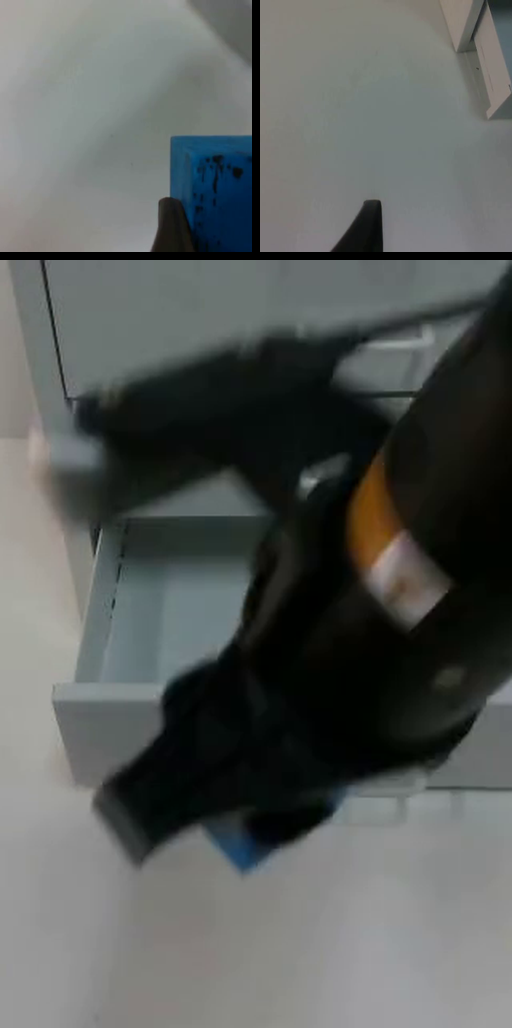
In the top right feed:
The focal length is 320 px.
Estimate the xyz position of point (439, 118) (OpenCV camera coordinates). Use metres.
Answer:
(0.073, -0.010, 0.438)

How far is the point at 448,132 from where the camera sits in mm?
427

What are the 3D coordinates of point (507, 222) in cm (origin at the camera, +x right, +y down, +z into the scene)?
(14.0, 11.2, 37.0)

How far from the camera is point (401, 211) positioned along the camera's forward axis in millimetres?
373

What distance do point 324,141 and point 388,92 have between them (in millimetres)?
115

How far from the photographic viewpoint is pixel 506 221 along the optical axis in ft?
1.218

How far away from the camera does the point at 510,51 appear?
482mm

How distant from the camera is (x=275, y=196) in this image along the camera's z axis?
0.378m

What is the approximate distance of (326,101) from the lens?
1.464ft

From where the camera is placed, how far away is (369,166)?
1.311 ft

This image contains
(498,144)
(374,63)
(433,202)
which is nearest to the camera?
(433,202)

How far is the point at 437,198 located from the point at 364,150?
108 mm

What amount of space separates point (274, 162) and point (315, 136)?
0.059 meters

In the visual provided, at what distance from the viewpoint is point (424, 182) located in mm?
391

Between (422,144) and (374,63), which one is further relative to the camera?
(374,63)

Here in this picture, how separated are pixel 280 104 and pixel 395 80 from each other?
0.536 ft

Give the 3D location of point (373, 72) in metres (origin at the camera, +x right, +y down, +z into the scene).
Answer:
(-0.018, -0.079, 0.474)

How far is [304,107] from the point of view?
440mm

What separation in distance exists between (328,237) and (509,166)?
9.28 inches

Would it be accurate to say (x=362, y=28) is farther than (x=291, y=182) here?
Yes

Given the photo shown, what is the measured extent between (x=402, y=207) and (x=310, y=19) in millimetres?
335

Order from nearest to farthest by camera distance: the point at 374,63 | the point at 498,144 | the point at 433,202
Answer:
the point at 433,202 → the point at 498,144 → the point at 374,63
